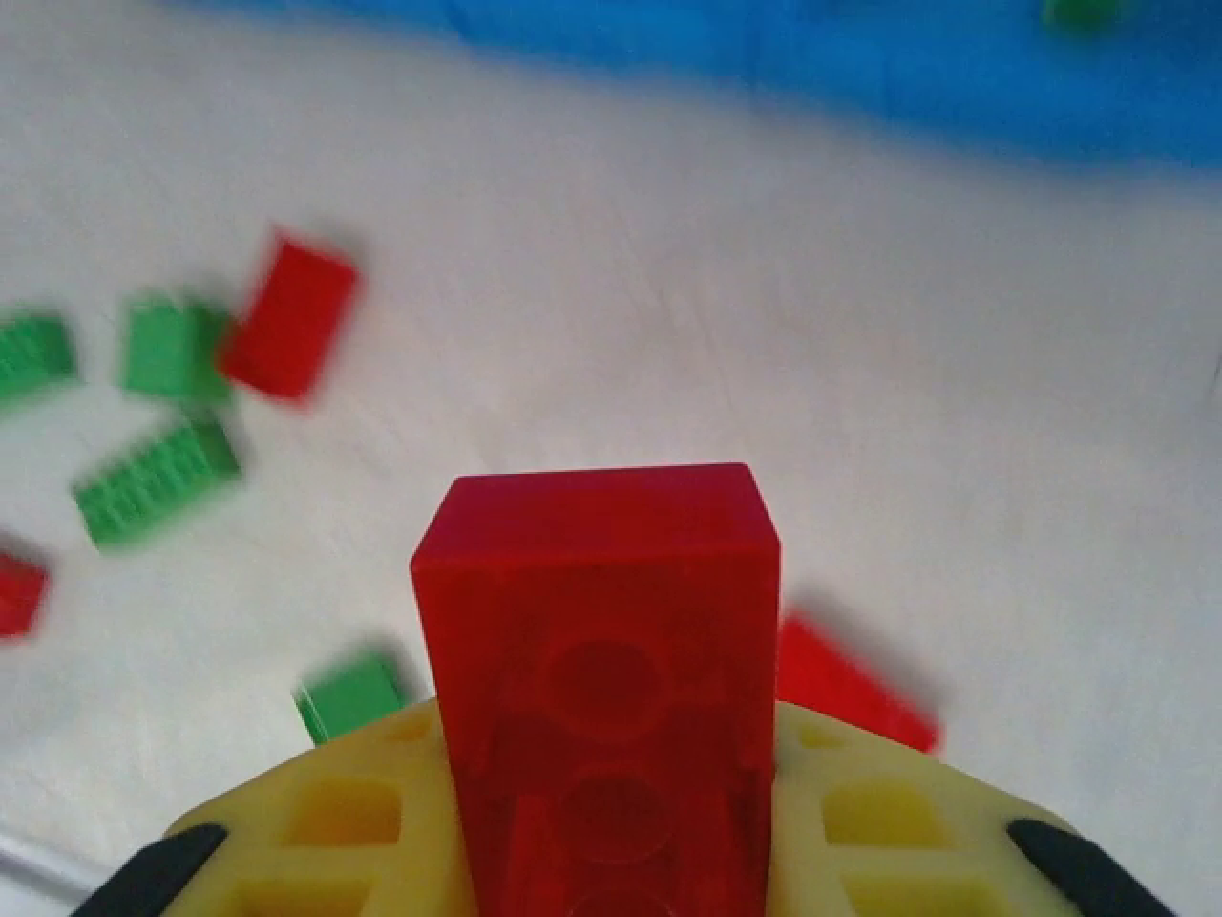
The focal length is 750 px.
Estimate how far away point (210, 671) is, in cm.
31.6
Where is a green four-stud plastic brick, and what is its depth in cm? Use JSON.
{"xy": [176, 333], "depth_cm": 29.4}
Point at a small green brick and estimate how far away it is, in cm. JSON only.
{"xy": [184, 463], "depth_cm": 30.6}
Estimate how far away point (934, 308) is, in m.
0.267
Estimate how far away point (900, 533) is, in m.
0.265
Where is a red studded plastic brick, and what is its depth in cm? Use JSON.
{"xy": [600, 602], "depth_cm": 6.3}
